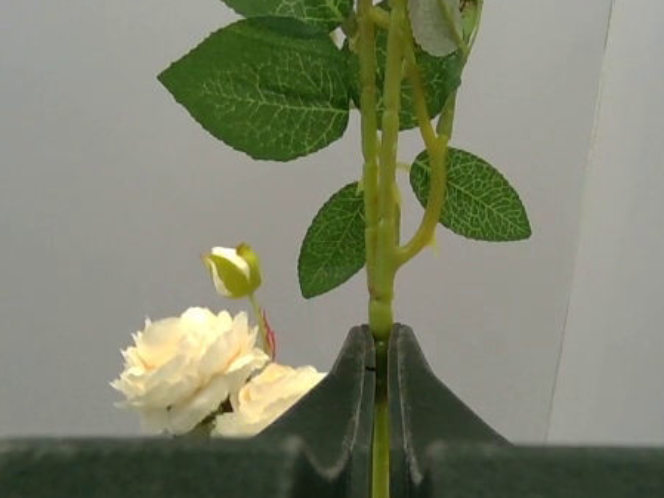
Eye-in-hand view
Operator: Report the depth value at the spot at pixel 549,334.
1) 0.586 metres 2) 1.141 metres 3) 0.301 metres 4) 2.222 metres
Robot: 1)
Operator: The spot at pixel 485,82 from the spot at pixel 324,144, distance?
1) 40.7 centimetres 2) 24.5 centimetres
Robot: 1)
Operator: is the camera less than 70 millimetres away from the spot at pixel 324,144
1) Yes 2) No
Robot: 2)
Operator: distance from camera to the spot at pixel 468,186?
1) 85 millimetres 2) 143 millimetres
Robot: 2)
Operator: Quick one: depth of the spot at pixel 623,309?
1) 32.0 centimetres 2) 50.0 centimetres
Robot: 2)
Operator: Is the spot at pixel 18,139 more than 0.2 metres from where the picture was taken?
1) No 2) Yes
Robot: 2)
